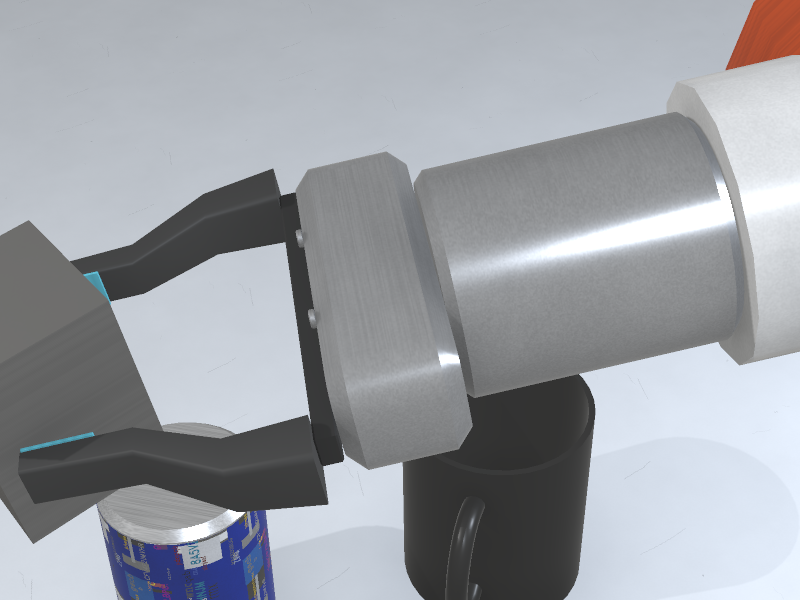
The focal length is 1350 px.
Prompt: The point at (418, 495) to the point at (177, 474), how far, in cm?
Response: approximately 32.1 cm

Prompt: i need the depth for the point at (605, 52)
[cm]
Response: approximately 112.6 cm

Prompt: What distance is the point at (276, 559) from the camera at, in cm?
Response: approximately 70.6 cm

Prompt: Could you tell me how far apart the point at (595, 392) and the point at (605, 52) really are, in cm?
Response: approximately 41.9 cm

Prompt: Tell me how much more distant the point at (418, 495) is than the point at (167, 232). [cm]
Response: approximately 24.4 cm

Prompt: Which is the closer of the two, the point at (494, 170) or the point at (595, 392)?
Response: the point at (494, 170)

